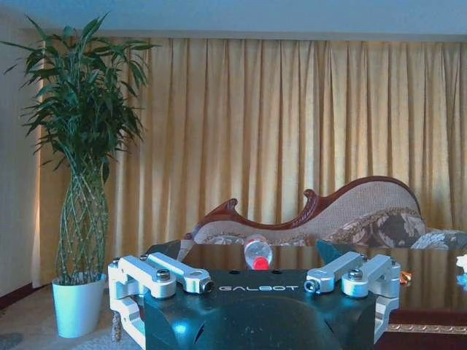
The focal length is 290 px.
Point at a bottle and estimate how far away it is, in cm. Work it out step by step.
Location: (257, 253)
Endpoints: (244, 252), (272, 252)
Size in pixels = 272 - 244 = 28 px
Actual size ≈ 6.8 cm
Depth = focal length · actual size / size in pixels = 290 · 6.8 / 28 = 70.4 cm
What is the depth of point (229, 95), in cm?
265.9
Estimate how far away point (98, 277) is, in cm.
200.5
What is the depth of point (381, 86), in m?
2.675
